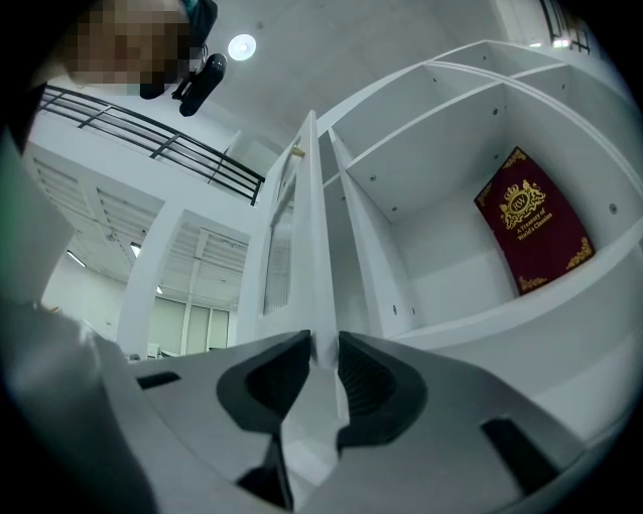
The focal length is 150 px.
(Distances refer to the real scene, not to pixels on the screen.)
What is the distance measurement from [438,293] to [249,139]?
4.338 meters

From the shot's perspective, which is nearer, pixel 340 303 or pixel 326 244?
pixel 326 244

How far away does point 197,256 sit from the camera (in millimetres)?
2214

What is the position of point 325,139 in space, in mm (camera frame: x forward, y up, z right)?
(486, 439, 12)

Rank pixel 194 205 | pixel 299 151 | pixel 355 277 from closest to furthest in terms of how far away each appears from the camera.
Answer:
1. pixel 299 151
2. pixel 355 277
3. pixel 194 205

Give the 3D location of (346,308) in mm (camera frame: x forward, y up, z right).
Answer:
(470, -167, 79)

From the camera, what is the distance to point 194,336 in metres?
4.372

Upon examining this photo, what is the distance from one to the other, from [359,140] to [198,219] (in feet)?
5.722

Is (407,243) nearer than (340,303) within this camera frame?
Yes

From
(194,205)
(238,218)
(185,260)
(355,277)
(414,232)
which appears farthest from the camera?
(185,260)

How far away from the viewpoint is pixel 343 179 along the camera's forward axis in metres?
0.285

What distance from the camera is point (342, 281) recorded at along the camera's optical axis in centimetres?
51.6

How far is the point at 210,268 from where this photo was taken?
2.835m

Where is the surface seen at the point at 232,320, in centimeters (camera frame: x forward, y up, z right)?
(593.2, -283.8, -395.3)

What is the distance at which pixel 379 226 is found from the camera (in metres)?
0.312

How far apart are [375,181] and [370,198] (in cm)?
4.7

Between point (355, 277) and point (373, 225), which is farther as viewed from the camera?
point (355, 277)

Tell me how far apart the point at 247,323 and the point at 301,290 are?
1.154m

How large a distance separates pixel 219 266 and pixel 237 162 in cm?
202.0

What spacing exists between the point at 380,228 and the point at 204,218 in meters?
1.804

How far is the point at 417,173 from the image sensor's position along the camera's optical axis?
11.43 inches

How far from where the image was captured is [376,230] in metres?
0.282

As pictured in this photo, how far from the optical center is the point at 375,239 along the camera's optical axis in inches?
9.99
